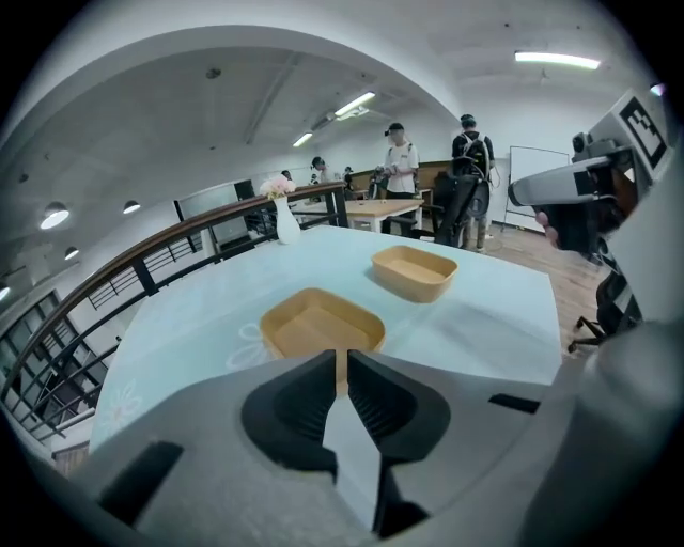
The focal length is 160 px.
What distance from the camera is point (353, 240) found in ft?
1.94

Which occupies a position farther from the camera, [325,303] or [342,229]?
[342,229]

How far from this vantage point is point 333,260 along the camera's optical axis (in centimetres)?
46.8

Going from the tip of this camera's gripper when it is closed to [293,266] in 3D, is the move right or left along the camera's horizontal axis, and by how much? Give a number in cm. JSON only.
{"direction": "left", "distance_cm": 15.3}

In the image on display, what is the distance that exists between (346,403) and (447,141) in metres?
4.72

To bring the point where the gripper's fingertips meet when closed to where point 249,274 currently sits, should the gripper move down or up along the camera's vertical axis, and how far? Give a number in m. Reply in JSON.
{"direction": "up", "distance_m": 0.047}

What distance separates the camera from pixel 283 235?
2.185 ft

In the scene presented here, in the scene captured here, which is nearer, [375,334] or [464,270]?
[375,334]

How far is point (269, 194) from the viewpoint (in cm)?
57.5

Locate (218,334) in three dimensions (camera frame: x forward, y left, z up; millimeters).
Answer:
(254, 236, -121)

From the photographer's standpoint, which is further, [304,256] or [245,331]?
[304,256]

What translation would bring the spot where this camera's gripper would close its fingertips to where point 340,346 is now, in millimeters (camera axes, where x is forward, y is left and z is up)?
(103, 10, -50)

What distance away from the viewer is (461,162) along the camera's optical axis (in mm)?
771

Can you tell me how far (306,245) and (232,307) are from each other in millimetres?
371

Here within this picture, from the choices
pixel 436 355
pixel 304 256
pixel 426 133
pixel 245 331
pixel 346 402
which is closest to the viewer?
pixel 346 402

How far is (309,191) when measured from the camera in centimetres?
91.8

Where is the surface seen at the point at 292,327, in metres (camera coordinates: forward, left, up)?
(0.253, 0.082, -0.091)

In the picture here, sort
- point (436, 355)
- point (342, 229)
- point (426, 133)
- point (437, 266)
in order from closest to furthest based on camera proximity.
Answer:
1. point (436, 355)
2. point (437, 266)
3. point (342, 229)
4. point (426, 133)

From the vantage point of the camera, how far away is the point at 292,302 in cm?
26.4

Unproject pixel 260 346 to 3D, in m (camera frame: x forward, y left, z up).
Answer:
(0.227, 0.129, -0.118)

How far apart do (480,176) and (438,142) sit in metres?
3.55

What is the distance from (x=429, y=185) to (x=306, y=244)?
14.458 feet

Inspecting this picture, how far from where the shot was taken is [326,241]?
629mm

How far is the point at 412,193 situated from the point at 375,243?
173.5 cm

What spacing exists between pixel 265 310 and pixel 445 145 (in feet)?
15.32

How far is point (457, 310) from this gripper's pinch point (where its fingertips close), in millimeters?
219

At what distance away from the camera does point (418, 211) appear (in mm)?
1522
